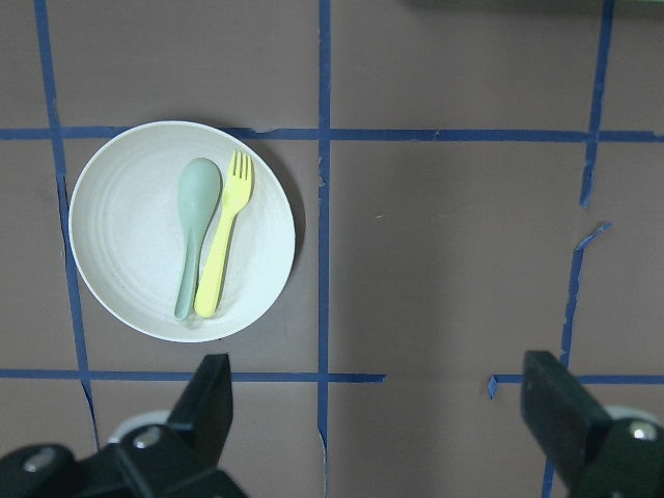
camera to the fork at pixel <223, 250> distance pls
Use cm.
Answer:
roughly 44.3 cm
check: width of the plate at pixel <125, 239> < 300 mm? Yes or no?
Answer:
yes
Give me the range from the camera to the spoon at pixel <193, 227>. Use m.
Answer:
roughly 0.436 m
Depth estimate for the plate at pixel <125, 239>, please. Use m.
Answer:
roughly 0.448 m
